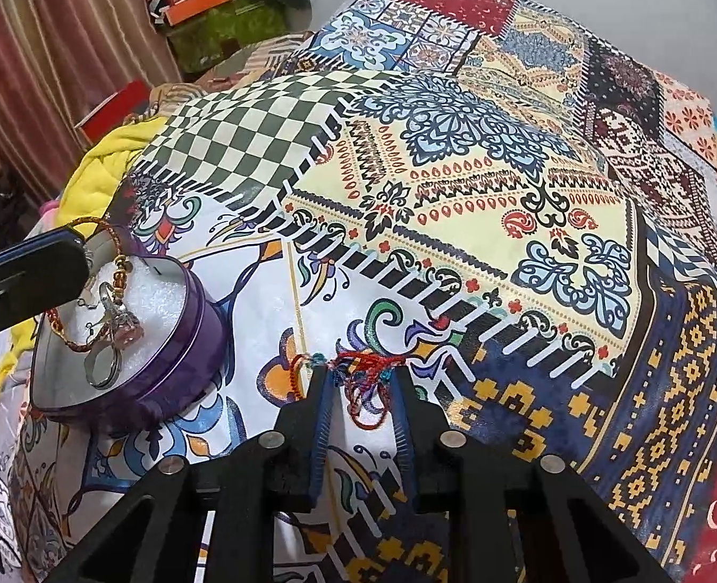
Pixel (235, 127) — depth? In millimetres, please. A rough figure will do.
Around 180 millimeters.
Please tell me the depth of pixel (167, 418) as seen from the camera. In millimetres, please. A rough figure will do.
111 millimeters from the camera.
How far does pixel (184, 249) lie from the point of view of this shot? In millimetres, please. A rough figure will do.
It's roughly 155 millimeters from the lens.
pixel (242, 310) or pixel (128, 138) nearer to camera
The closer one is pixel (242, 310).
